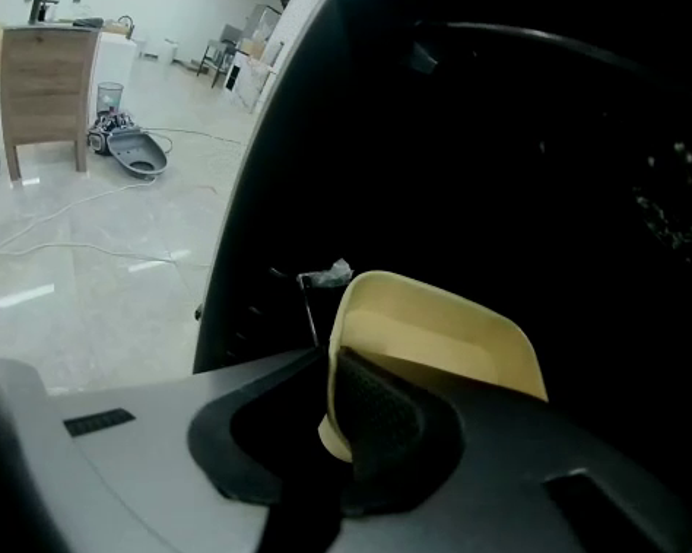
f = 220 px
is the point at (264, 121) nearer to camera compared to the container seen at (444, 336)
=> Yep
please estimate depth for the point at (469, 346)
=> Close to 16.7 centimeters.
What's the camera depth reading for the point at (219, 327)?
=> That's 24.0 centimeters.
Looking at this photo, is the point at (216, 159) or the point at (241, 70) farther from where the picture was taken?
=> The point at (241, 70) is farther.
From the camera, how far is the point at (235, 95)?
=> Its depth is about 256.6 centimeters.
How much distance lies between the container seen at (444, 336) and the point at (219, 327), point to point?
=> Roughly 23.6 centimeters.
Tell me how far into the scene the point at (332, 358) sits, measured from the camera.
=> Somewhere near 11.0 centimeters.
